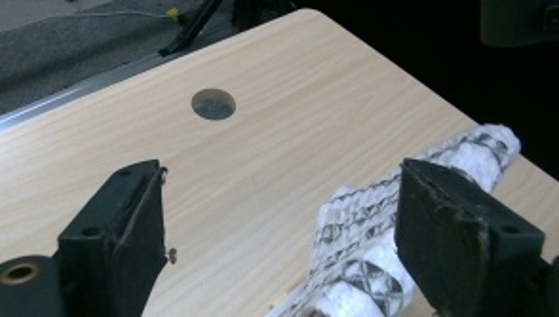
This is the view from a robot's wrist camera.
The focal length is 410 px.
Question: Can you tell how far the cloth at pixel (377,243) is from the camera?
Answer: 15.8 centimeters

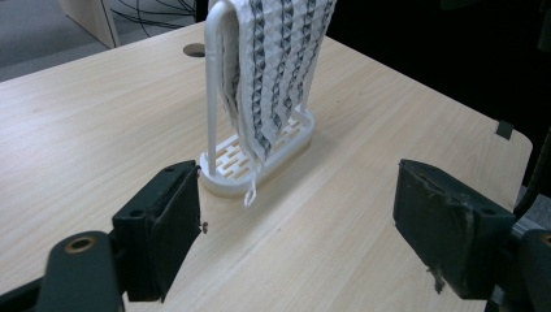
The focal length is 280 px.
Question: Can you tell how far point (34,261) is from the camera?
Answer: 23.5 centimeters

